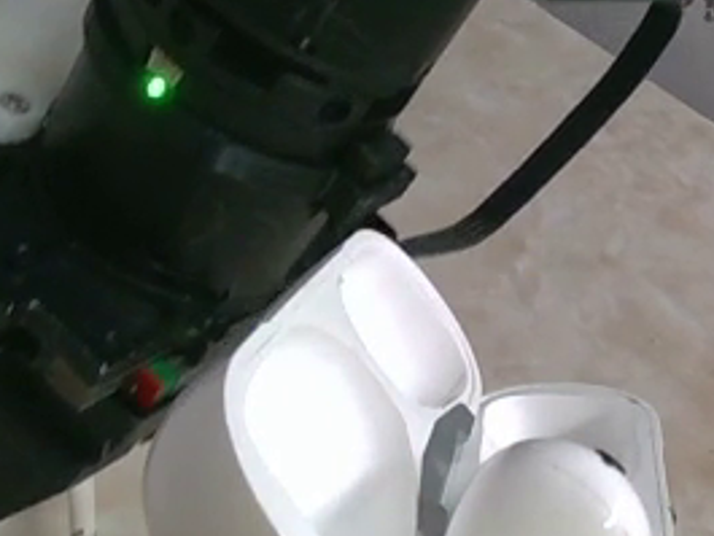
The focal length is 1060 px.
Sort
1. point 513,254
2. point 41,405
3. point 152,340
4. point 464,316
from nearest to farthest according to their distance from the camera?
point 152,340
point 41,405
point 464,316
point 513,254

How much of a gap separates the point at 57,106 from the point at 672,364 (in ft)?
1.05

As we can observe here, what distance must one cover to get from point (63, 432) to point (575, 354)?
265mm

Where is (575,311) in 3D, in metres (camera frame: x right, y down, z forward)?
(0.098, 0.019, 0.466)

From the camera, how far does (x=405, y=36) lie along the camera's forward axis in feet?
0.59

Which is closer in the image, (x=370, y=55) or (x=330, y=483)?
(x=330, y=483)

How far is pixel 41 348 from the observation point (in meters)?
0.22

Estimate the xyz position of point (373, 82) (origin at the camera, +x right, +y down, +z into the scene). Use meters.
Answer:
(0.003, -0.032, 0.184)

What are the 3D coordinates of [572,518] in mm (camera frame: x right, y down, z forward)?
(15, 17, 71)

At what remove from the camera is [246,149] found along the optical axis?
0.624 feet

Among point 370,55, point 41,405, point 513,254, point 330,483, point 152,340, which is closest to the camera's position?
point 330,483

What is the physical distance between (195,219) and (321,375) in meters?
0.12

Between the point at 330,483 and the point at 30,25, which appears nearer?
the point at 330,483

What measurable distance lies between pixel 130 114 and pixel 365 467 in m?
0.12

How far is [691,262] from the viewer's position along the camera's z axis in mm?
538

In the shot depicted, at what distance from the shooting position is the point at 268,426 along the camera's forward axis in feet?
0.25

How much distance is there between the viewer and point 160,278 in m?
0.21

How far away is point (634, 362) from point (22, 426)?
0.973 ft

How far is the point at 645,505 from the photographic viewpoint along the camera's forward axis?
0.271ft

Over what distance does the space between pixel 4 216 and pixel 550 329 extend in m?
0.28

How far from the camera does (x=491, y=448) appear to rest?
3.96 inches

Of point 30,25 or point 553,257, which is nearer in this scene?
point 30,25

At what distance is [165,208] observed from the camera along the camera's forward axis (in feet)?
0.65
